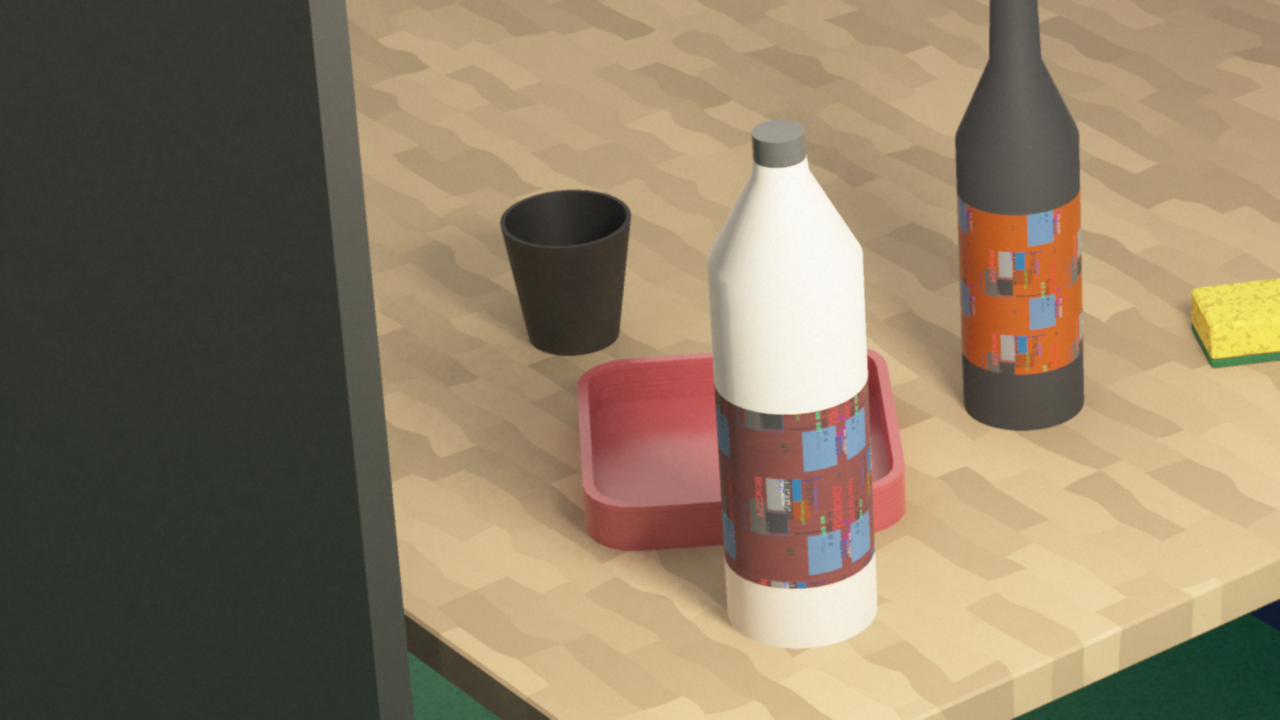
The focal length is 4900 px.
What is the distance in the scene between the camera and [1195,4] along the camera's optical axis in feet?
11.842

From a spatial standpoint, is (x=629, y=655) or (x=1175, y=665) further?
(x=1175, y=665)

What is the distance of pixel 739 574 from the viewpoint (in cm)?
283.9

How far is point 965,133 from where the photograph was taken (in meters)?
2.987

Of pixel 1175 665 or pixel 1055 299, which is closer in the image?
pixel 1055 299

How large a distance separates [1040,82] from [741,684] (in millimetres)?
429

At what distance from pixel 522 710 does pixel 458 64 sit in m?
0.882

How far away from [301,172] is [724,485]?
20.00 inches

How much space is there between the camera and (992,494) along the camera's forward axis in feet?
9.799

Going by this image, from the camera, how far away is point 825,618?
2.834m

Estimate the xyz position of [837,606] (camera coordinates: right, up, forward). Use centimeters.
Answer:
(11.4, -14.3, 283.4)

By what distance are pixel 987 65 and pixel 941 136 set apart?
46.0 cm

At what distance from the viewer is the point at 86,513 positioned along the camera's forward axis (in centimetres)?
275.0

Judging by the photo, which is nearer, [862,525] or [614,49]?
[862,525]

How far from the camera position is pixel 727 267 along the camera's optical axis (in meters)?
2.748

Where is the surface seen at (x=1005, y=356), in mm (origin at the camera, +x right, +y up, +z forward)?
(226, 2, 3032)

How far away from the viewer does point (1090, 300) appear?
320.4cm
